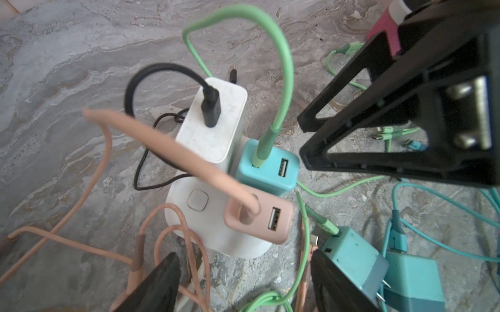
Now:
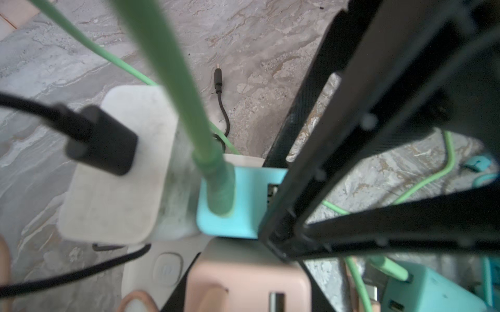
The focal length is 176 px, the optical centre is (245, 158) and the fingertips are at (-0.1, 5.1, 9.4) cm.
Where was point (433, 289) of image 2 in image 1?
[350, 239]
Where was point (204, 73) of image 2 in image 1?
[223, 68]
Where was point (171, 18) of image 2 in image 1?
[202, 17]
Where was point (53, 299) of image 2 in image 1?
[88, 210]
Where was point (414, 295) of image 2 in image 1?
[338, 242]
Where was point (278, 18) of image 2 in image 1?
[287, 39]
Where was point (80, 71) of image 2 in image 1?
[122, 43]
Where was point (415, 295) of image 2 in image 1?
[339, 242]
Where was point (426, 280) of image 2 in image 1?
[348, 234]
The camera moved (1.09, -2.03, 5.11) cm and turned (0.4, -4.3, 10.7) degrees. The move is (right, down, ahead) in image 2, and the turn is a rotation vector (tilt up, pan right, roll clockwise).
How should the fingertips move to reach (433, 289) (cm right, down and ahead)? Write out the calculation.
Match in image 1: (350, 239)
Lens distortion: small
With the camera's turn undone = (350, 239) rotated by (-0.4, 4.3, -10.7) degrees = (384, 221)
Parallax in y = 221 - 289 = -68 px
Pixels from centre = 221 - 158 = 63 px
Depth = (focal length × move down - pixels from centre × move ahead) / parallax = (176 × (-2.03) - 63 × 5.11) / (-68) = (-357.28 - 321.93) / (-68) = -679.21 / (-68) = 10.0 cm
Right of the camera ≈ 10.8 cm
Down from the camera ≈ 7.0 cm
Offset = (right, down, depth) - fingertips = (10.8, 7.0, 10.0) - (-0.1, 5.1, 9.4) = (10.9, 1.9, 0.6) cm
Is that point where the fingertips would close? no
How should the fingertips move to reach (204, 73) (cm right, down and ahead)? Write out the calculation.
Match in image 1: (223, 68)
Lens distortion: small, but non-square pixels can throw off triangulation
Estimated depth ≈ 18.4 cm
Right of the camera ≈ -4.3 cm
Down from the camera ≈ -8.4 cm
Offset = (right, down, depth) - fingertips = (-4.3, -8.4, 18.4) - (-0.1, 5.1, 9.4) = (-4.2, -13.5, 9.0) cm
Is that point where the fingertips would close? no
